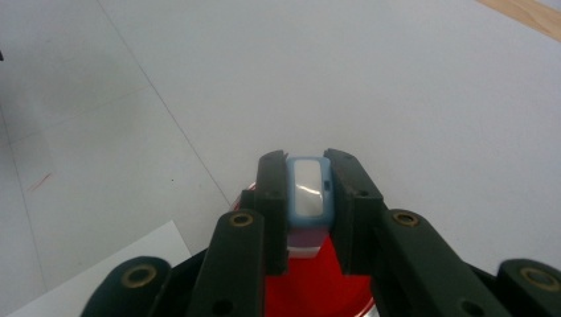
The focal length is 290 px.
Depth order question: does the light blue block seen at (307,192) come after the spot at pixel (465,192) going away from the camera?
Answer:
No.
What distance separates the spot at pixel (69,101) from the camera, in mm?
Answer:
195 mm.
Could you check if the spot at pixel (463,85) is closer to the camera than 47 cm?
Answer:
Yes.
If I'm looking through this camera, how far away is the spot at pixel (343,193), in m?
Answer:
0.077 m.
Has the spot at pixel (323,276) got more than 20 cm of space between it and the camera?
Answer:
No.
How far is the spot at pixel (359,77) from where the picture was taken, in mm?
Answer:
212 mm.
